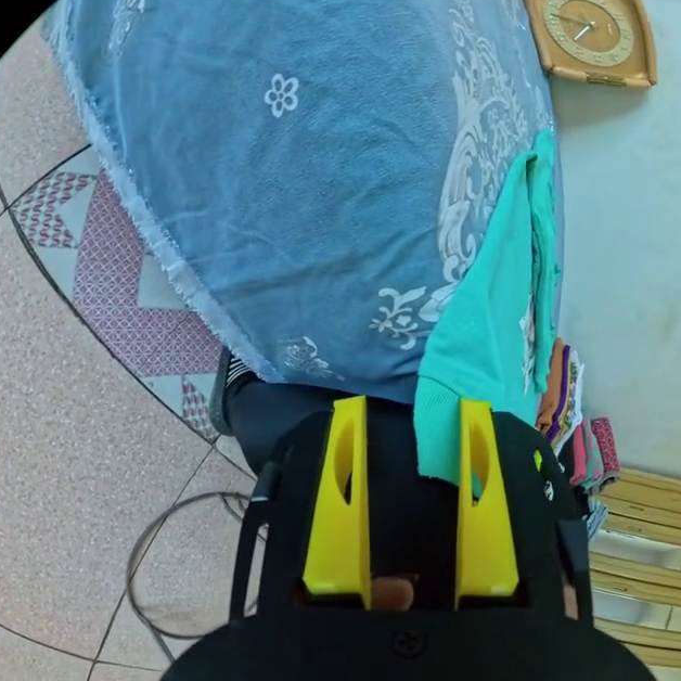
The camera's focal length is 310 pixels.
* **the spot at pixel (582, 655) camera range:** 2 cm.
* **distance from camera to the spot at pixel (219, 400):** 57 cm.
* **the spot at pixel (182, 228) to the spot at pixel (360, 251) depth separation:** 7 cm.
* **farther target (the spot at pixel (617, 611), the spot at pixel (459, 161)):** The spot at pixel (617, 611).
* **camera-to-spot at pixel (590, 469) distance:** 104 cm.
